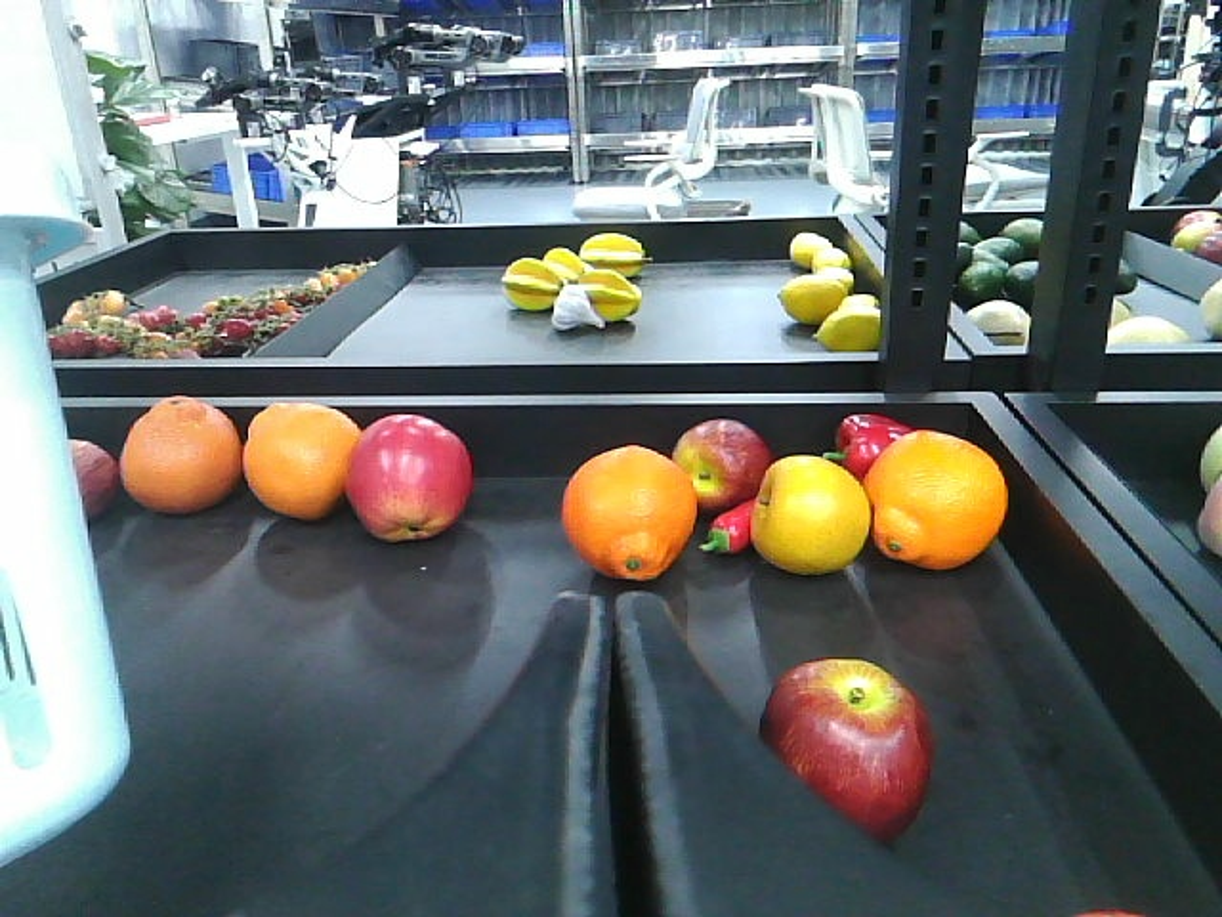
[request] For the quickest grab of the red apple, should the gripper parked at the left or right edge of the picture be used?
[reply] Left
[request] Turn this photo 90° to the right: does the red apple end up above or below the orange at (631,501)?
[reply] Above
